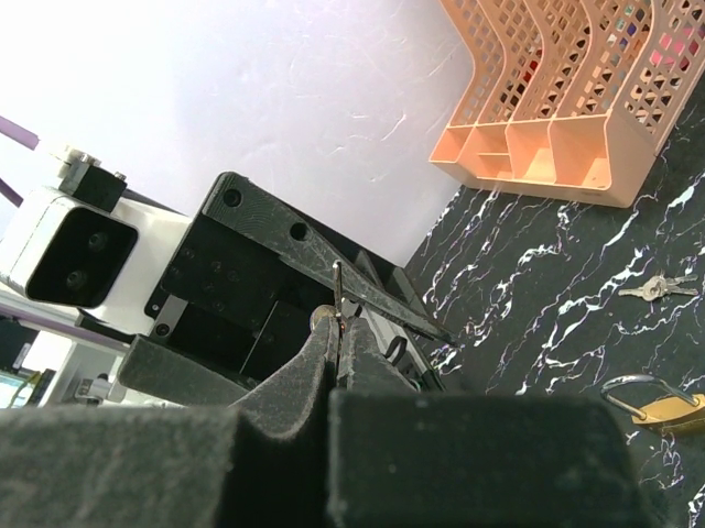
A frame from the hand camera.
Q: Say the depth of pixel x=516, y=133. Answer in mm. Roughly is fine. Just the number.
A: 625
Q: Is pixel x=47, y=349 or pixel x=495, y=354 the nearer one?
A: pixel x=495, y=354
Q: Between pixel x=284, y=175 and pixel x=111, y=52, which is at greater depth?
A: pixel x=284, y=175
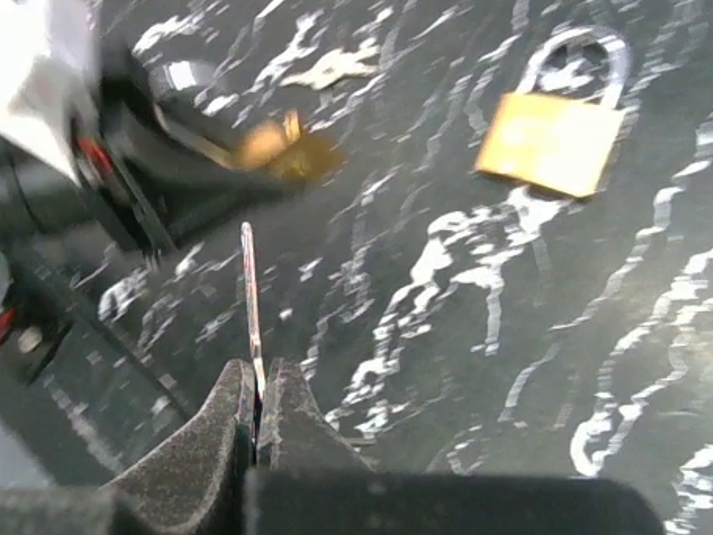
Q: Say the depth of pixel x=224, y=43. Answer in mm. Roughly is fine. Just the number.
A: 536
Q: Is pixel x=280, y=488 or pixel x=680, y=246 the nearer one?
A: pixel x=280, y=488
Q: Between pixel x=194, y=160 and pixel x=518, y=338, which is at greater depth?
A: pixel x=518, y=338
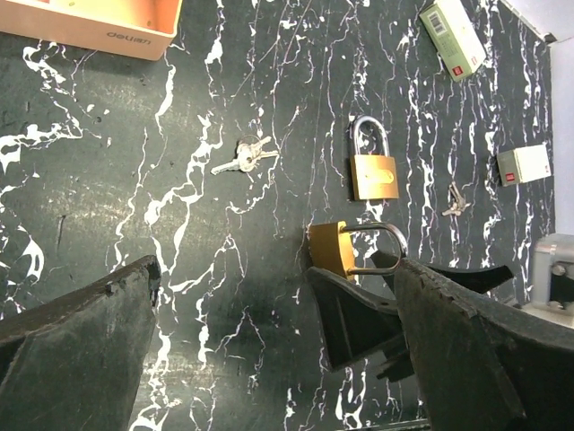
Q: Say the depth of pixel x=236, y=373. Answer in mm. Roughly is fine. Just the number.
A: 339
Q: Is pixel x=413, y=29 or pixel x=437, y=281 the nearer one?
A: pixel x=437, y=281
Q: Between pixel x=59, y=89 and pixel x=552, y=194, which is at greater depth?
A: pixel x=552, y=194
